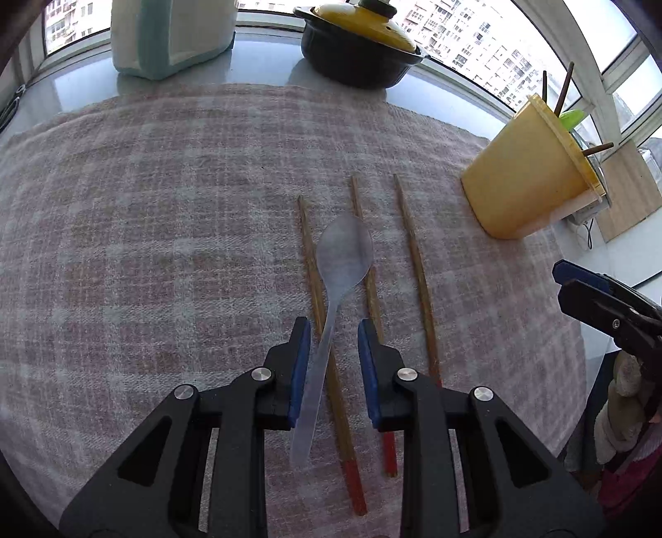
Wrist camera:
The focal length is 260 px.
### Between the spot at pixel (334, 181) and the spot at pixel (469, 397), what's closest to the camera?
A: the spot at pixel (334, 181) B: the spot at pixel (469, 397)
B: the spot at pixel (469, 397)

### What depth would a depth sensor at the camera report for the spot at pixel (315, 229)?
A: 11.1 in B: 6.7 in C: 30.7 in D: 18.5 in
B: 6.7 in

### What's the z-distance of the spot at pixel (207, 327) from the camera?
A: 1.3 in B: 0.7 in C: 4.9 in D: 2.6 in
C: 4.9 in

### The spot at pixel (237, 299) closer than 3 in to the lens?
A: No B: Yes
A: No

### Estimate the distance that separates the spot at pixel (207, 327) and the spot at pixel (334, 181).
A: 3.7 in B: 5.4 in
B: 5.4 in

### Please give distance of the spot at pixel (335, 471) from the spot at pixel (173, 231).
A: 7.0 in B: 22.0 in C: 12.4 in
A: 7.0 in

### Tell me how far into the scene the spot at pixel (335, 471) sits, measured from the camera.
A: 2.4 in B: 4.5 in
B: 4.5 in

